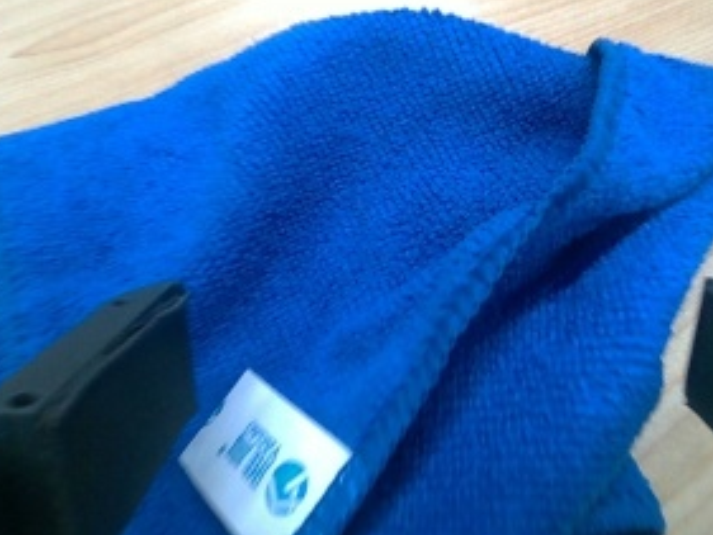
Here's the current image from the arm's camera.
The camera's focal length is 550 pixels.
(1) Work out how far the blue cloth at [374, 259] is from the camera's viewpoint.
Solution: About 10.6 cm.
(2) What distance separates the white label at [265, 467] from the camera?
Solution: Around 8.9 cm.
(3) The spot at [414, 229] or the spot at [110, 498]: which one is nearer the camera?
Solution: Looks like the spot at [110, 498].
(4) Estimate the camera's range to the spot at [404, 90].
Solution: The camera is 12.5 cm from the spot at [404, 90].
